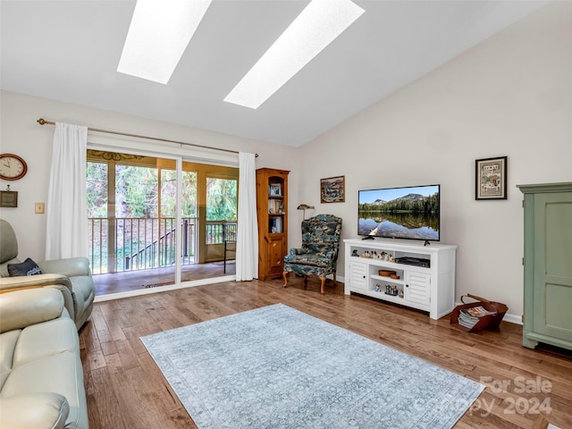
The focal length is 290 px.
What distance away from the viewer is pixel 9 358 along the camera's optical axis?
1.27 metres

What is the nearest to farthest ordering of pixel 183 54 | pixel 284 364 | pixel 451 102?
1. pixel 284 364
2. pixel 183 54
3. pixel 451 102

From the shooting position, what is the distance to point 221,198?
15.4ft

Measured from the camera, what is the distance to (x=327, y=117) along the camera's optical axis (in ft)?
14.4

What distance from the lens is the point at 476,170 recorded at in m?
3.14

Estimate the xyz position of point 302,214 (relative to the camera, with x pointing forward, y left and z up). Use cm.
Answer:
(540, -31, 1)

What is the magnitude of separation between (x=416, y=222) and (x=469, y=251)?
640mm

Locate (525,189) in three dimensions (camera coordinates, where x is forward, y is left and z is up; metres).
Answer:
(2.34, -1.96, 0.21)

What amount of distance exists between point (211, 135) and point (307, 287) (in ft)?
9.04

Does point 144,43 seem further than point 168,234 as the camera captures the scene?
No

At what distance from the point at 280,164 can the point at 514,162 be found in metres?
3.37

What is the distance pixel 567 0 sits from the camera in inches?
103

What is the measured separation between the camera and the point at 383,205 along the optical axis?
3.73 metres

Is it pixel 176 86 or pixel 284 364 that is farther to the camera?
pixel 176 86

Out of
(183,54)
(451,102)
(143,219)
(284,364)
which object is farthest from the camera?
(143,219)

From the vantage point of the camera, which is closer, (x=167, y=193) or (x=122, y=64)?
(x=122, y=64)

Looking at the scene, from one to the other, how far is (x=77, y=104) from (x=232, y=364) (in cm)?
340

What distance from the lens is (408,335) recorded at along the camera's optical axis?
103 inches

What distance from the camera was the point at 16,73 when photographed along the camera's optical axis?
2.79m

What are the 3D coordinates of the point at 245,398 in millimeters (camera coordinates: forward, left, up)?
(1721, 245, -1107)

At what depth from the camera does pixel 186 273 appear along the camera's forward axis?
4.48 meters

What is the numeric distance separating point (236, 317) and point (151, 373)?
111cm

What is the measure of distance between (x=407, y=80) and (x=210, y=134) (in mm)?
2868
